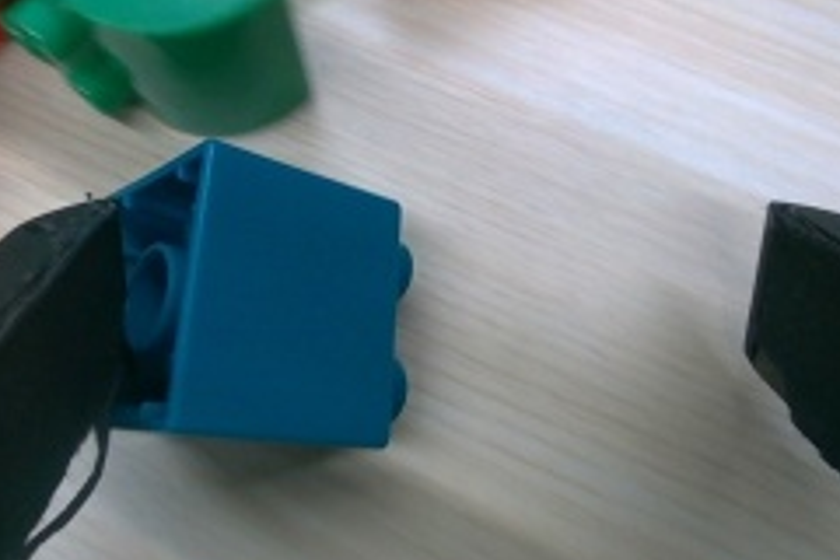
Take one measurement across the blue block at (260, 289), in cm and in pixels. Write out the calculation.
Real size ≈ 3.1 cm
Edge pixels: (252, 440), (268, 164)
Size in the image = √((268 − 252)² + (440 − 164)²) = 276 px
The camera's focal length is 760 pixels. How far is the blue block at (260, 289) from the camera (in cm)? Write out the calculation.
Distance = focal length × real size ÷ size in the image = 760 × 3.1 ÷ 276 = 8.5 cm
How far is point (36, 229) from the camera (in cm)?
7.7
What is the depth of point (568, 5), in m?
0.126
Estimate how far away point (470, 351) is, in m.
0.108
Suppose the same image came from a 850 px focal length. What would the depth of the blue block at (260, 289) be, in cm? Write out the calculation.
Distance = focal length × real size ÷ size in the image = 850 × 3.1 ÷ 276 = 9.5 cm
